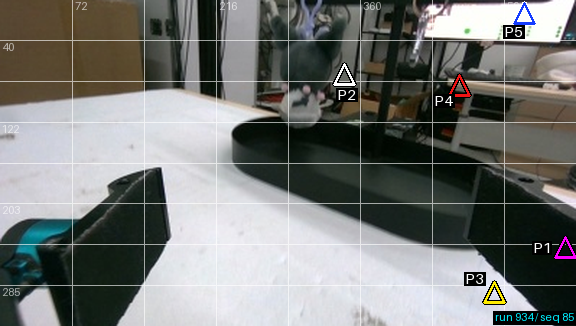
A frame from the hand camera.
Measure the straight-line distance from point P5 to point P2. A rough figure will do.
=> 2.4 m.
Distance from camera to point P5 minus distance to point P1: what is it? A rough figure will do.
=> 1.1 m.
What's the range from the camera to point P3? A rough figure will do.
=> 0.2 m.
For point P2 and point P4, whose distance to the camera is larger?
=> Point P2.
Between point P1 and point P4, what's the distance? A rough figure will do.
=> 1.4 m.
